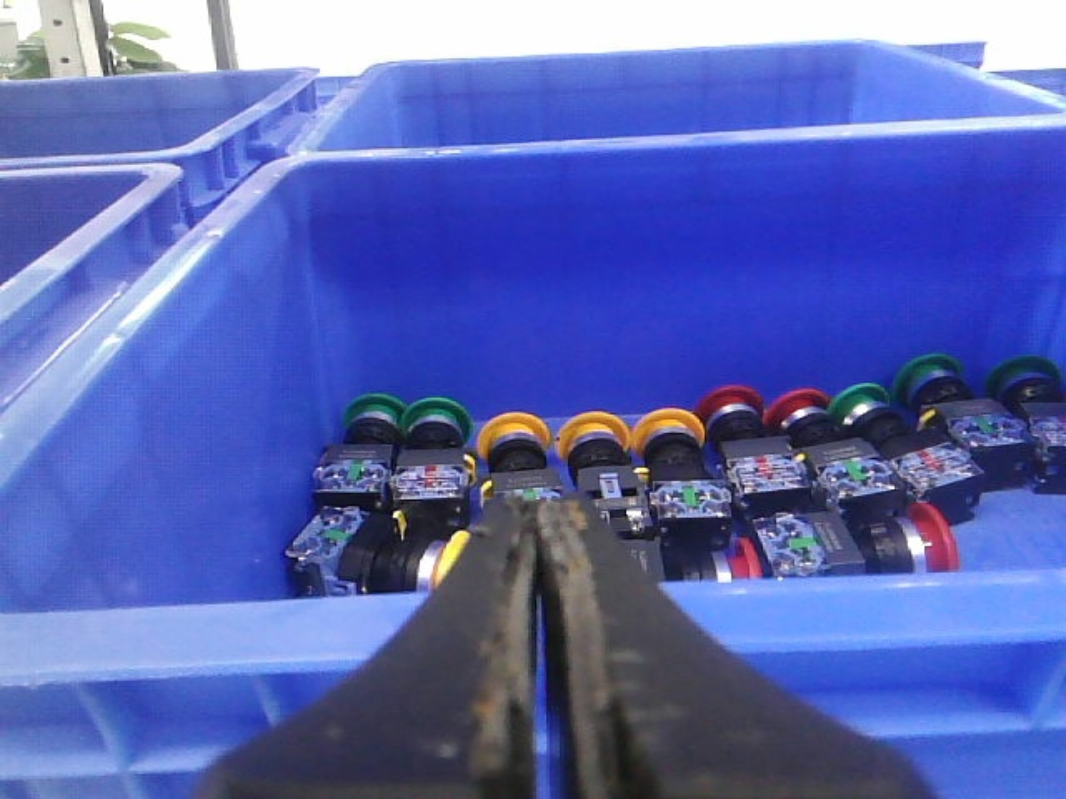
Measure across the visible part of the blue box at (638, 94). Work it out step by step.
True size ≈ 40.9 cm
Edges: (334, 105), (993, 82)
Apparent size = √((993 − 334)² + (105 − 82)²) = 659 px
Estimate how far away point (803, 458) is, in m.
0.40
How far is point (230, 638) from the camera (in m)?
0.14
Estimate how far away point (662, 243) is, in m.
0.42
